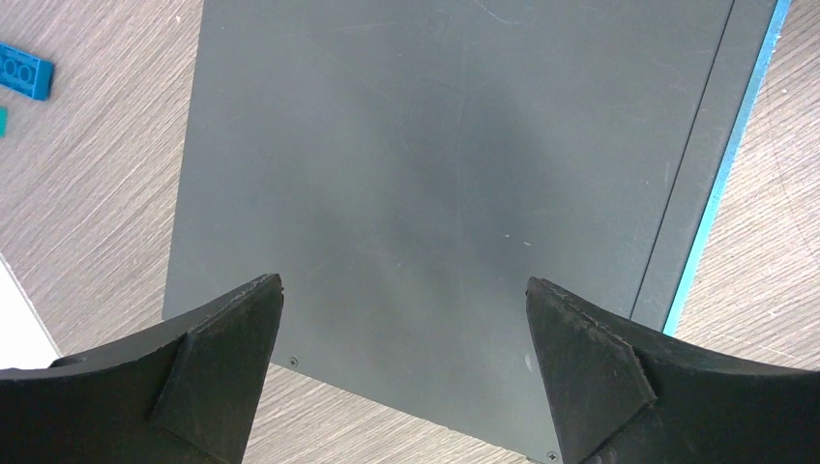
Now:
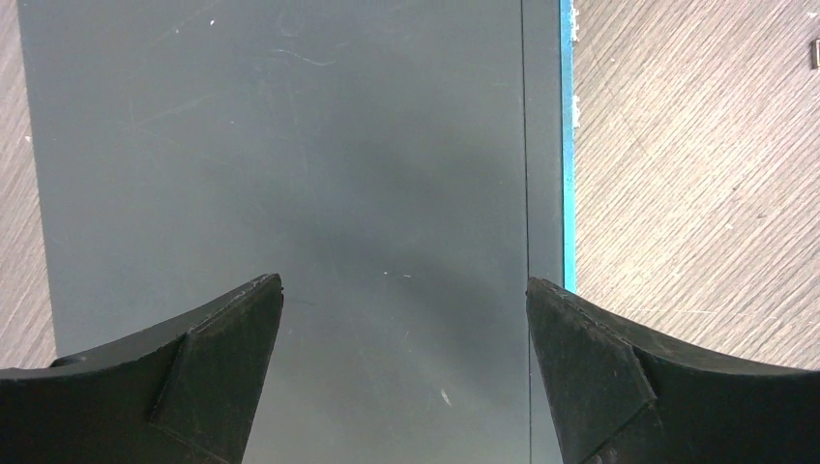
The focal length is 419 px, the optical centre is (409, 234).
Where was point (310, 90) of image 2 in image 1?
[487, 44]
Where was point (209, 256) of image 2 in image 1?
[341, 175]
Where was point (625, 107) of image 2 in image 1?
[779, 141]
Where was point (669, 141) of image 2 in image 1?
[813, 186]
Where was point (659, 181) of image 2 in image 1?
[788, 221]
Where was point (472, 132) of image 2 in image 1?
[635, 127]
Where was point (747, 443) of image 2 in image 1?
on the gripper
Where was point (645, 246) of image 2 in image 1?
[751, 278]
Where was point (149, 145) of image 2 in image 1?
[311, 56]
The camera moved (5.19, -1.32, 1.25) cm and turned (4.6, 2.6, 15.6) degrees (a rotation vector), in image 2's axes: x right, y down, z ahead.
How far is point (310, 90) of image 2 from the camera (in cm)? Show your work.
Same point in image 1: (487, 44)
Lens distortion: small
Without the rotation = (487, 44) rotated by (-4.6, -2.6, -15.6) degrees = (418, 73)
Disparity in x = 418 - 310 = 108 px
Pixels from centre = 418 - 409 = 9 px
Depth = (focal length * move right - pixels from centre * move ahead) / disparity = (419 * 5.19 - 9 * 1.25) / 108 = (2174.61 - 11.25) / 108 = 2163.36 / 108 = 20.0 cm
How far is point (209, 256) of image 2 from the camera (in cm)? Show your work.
Same point in image 1: (341, 175)
Lens distortion: small
Without the rotation = (341, 175) rotated by (-4.6, -2.6, -15.6) degrees = (313, 231)
Disparity in x = 313 - 209 = 104 px
Pixels from centre = 313 - 409 = -96 px
Depth = (focal length * move right - pixels from centre * move ahead) / disparity = (419 * 5.19 - (-96) * 1.25) / 104 = (2174.61 - (-120)) / 104 = 2294.61 / 104 = 22.1 cm
